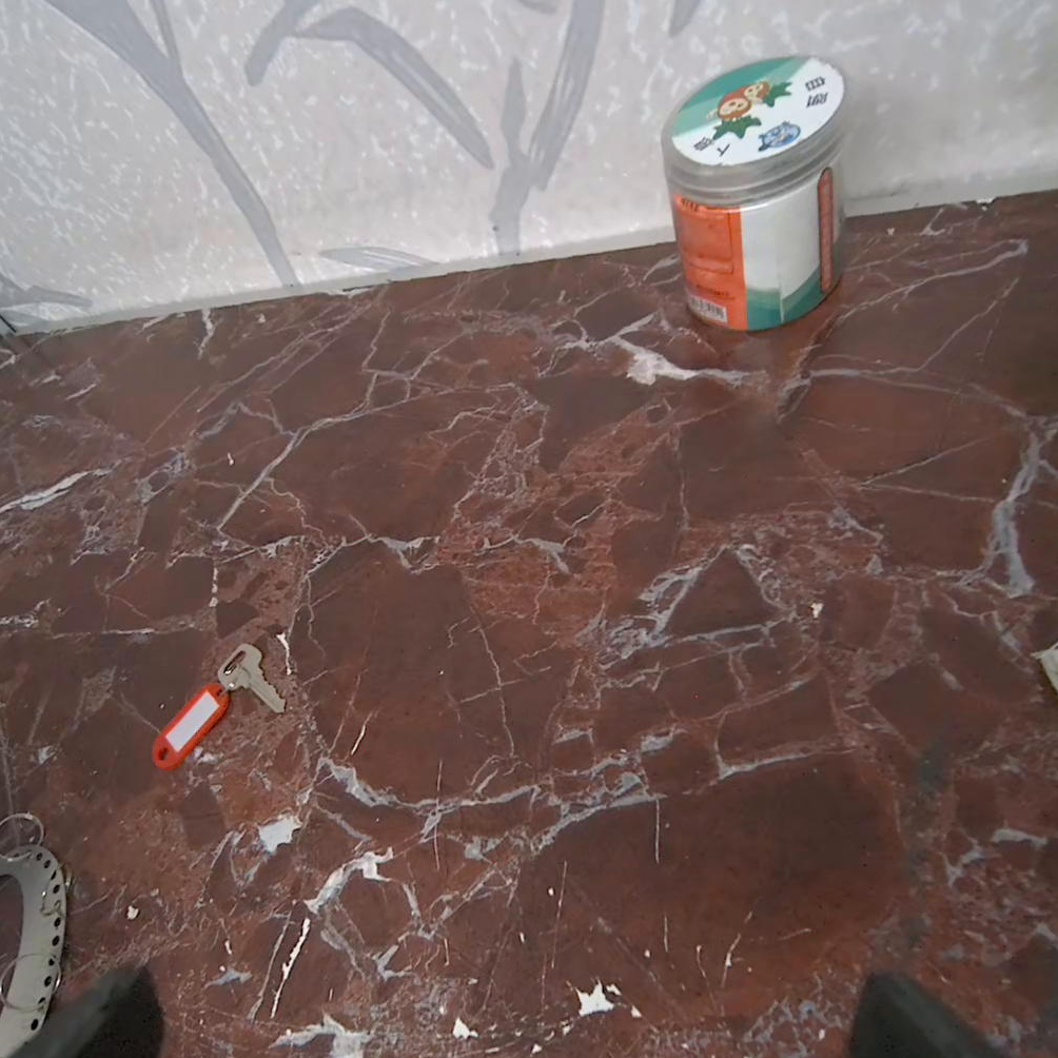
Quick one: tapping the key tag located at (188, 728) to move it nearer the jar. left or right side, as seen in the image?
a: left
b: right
a
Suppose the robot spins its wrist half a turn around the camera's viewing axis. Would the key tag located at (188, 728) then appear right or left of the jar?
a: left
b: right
b
